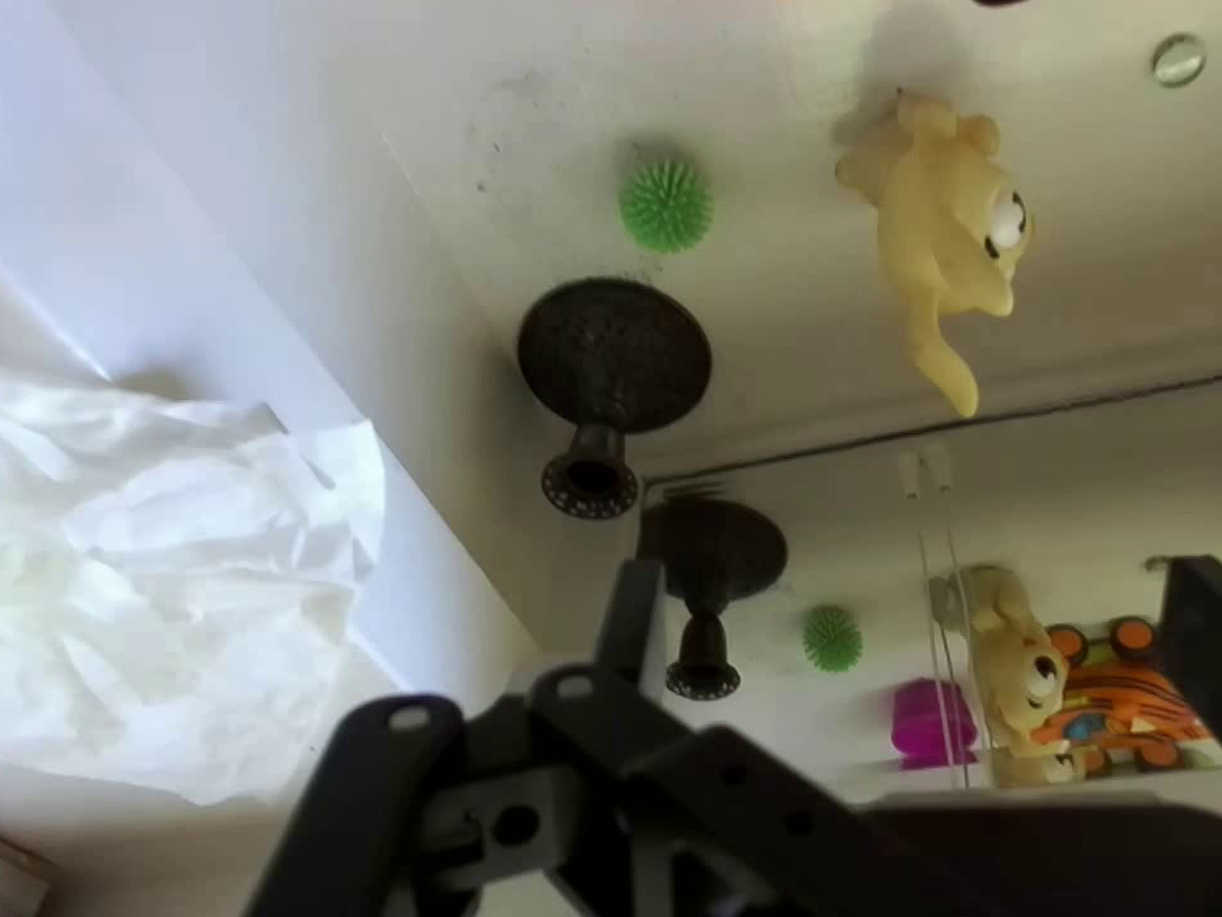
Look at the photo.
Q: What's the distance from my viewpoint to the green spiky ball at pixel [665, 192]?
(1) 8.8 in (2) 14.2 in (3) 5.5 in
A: 2
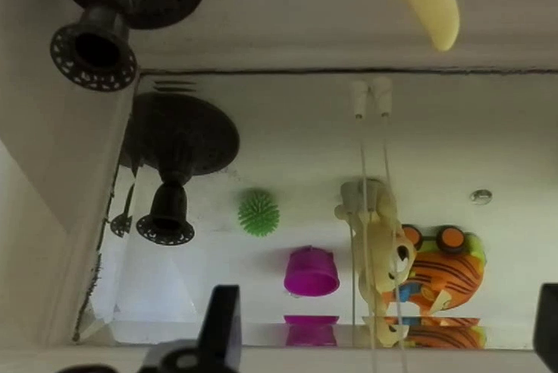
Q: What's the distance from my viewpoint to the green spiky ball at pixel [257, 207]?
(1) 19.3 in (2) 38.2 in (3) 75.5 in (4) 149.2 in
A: 1
